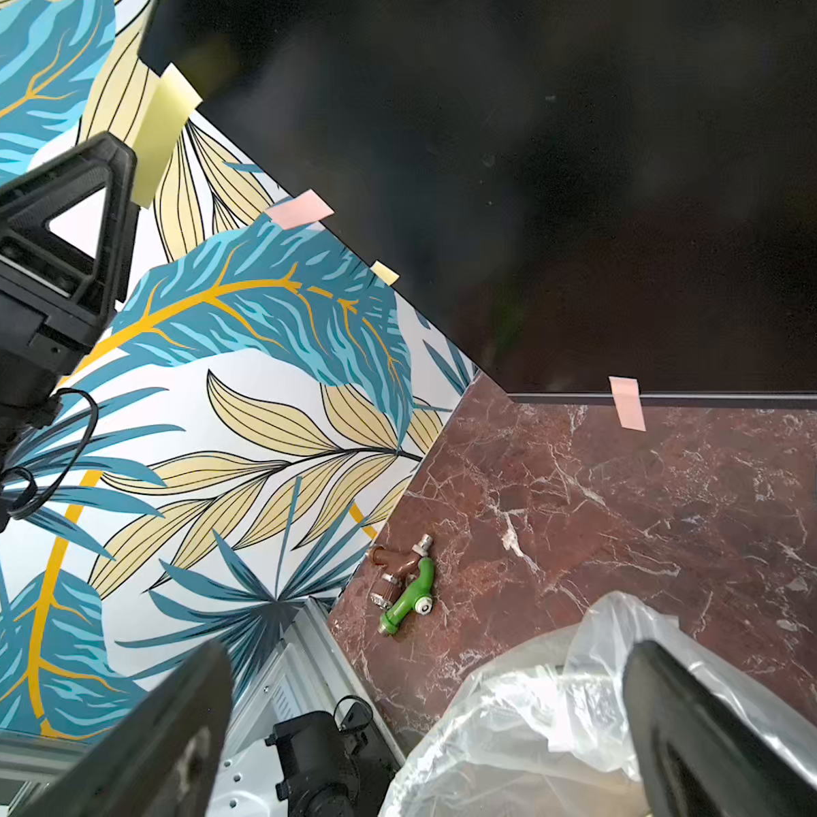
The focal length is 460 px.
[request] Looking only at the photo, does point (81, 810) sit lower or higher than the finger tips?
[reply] Lower
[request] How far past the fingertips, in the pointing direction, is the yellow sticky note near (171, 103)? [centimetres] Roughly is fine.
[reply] About 23 cm
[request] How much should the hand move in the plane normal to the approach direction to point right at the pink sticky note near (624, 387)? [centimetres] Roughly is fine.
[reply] 15 cm to the right / 6 cm down
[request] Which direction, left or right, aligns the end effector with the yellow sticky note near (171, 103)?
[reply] Left
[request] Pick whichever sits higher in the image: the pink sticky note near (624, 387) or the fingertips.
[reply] The pink sticky note near (624, 387)
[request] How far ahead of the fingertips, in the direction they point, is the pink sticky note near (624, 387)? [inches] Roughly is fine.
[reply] About 10 in
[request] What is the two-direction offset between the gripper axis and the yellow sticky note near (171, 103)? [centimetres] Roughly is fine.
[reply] 14 cm to the left / 11 cm up
